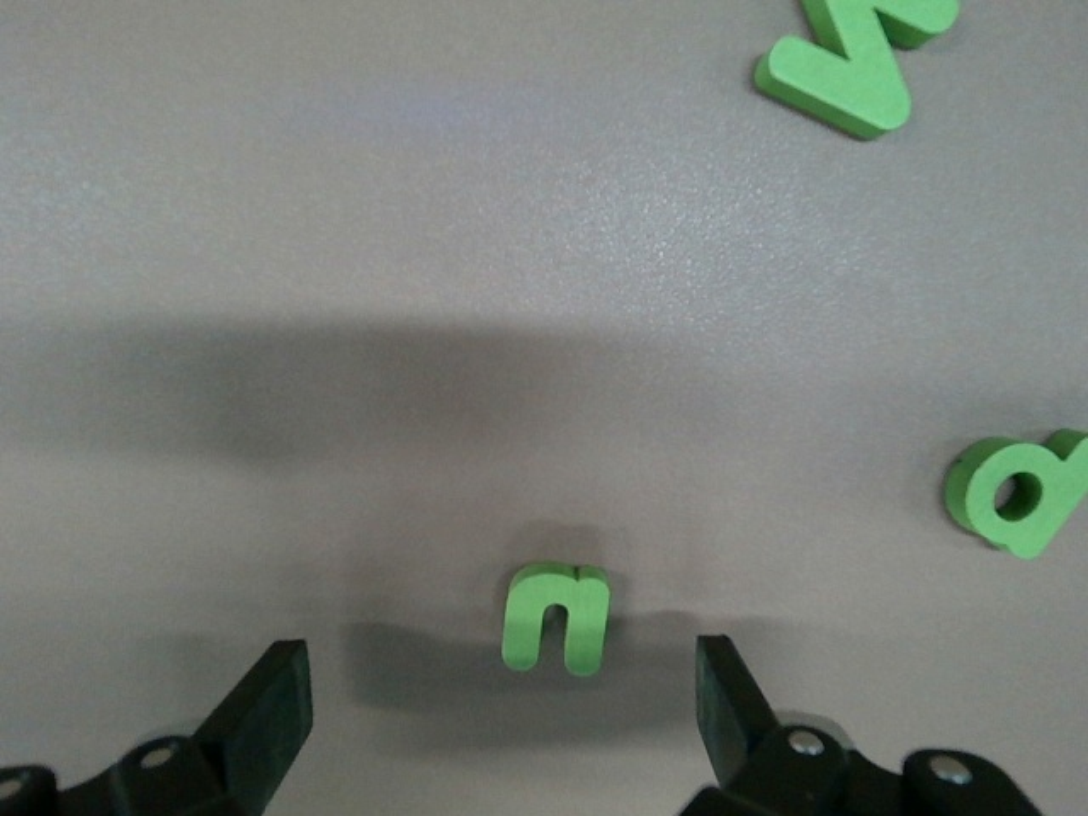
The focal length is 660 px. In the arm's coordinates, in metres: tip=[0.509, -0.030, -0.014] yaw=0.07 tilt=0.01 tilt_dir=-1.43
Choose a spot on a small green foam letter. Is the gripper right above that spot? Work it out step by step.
Small green foam letter: pixel (1048, 475)
Spot straight below the gripper: (504, 650)
Offset right in the picture ≈ 0.123 m
Offset up in the picture ≈ 0.047 m
Picture right, in the arm's axes = (cos(yaw), sin(yaw)) = (cos(0.07), sin(0.07)) = (0.998, 0.070)
Picture up, in the arm's axes = (-sin(yaw), cos(yaw)) = (-0.070, 0.998)
Move = offset right · picture right + offset up · picture up = 0.123 · (0.998, 0.070) + 0.047 · (-0.070, 0.998) = (0.119, 0.056) m
New position = tip + move = (0.509, -0.030) + (0.119, 0.056) = (0.628, 0.026) m
Length of the move = √(0.119² + 0.056²) = 0.132 m
Lined up (within 0.02 m)? 0.132 ≥ 0.02, so no
